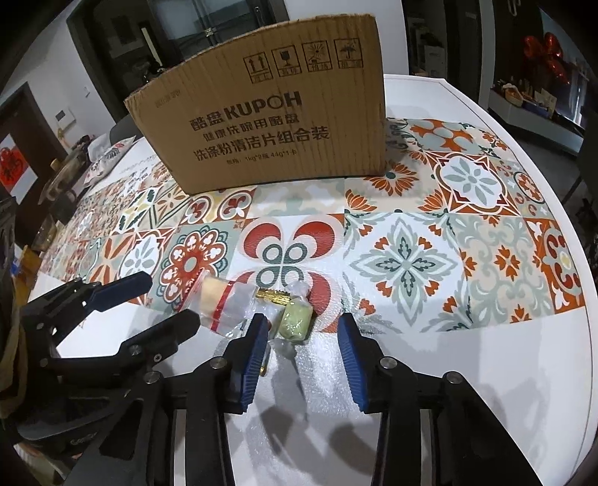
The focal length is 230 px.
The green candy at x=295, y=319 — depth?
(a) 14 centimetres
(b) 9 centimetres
a
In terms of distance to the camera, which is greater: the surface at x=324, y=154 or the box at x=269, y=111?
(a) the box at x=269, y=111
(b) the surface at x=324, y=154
b
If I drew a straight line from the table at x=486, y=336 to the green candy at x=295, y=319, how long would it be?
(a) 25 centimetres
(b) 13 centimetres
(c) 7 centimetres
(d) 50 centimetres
b
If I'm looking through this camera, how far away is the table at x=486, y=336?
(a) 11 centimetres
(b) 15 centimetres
a
